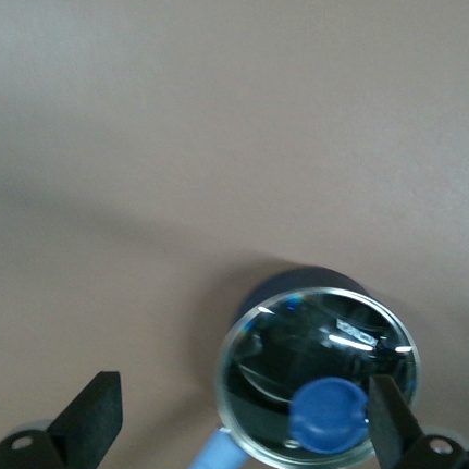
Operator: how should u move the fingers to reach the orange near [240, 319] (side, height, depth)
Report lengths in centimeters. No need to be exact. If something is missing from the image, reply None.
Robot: None
Operator: How far off is the knob near [329, 416] from the fingertips in each gripper direction, in centimeters? No need to be exact. If something is missing from the image, reply None.
Robot: right 5cm, down 8cm and forward 14cm
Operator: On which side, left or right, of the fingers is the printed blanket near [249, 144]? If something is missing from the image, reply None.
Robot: None
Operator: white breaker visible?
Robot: no
